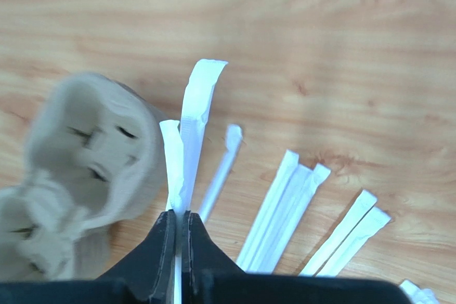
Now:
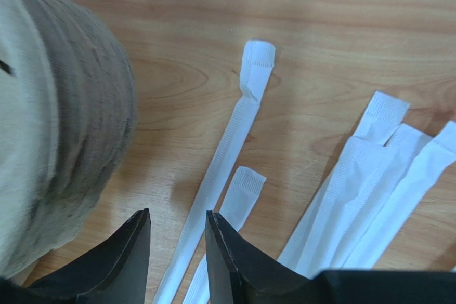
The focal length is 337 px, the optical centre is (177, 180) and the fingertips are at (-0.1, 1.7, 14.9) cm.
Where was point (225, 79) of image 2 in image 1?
[219, 142]
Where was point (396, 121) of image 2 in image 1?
[296, 164]
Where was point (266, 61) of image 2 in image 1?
[238, 135]
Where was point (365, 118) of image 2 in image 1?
[283, 162]
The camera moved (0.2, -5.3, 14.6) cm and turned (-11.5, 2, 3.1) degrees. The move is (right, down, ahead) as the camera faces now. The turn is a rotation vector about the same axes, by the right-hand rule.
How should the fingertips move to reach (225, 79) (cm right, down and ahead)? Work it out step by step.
Same point in image 1: (219, 142)
Lens distortion: small, but there's too little parallax to triangulate reliably
Estimated depth ≈ 15.1 cm
Right of the camera = (x − centre x) × depth / focal length = (225 − 177) × 15.1 / 337 = 2.2 cm
Down from the camera = (y − centre y) × depth / focal length = (79 − 180) × 15.1 / 337 = -4.5 cm
Offset = (right, down, depth) − fingertips = (2.2, -4.5, 15.1) − (-0.1, 1.7, 14.9) = (2.3, -6.2, 0.2) cm
If I closed now, would that point be between the fingertips? no
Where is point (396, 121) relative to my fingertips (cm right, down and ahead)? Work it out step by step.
Same point in image 1: (296, 164)
Lens distortion: small
Corrected for the turn = (296, 164) rotated by (11.5, -2, -3.1) degrees = (284, 89)
Parallax in x = 284 − 396 = -112 px
Pixels from centre = 284 − 177 = 107 px
Depth = (focal length × move right − pixels from centre × move ahead) / parallax = (337 × 0.2 − 107 × 14.6) / (-112) = (67.4 − 1562.2) / (-112) = -1494.8 / (-112) = 13.3 cm
Right of the camera ≈ 8.8 cm
Down from the camera ≈ -2.4 cm
Offset = (right, down, depth) − fingertips = (8.8, -2.4, 13.3) − (-0.1, 1.7, 14.9) = (8.9, -4.1, -1.6) cm
If I closed now, would that point be between the fingertips? no
